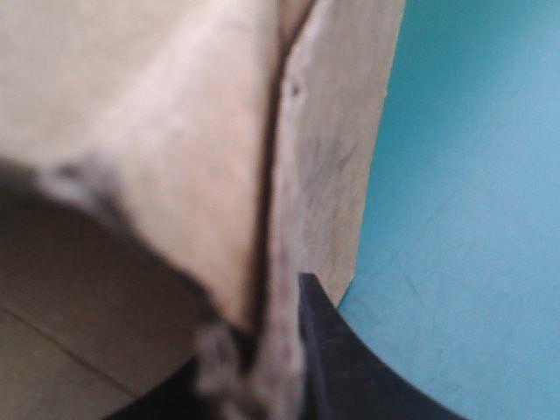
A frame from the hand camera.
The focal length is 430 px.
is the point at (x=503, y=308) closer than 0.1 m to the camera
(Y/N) N
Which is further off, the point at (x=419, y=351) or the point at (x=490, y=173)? point at (x=490, y=173)
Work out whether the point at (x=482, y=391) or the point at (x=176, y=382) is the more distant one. point at (x=482, y=391)
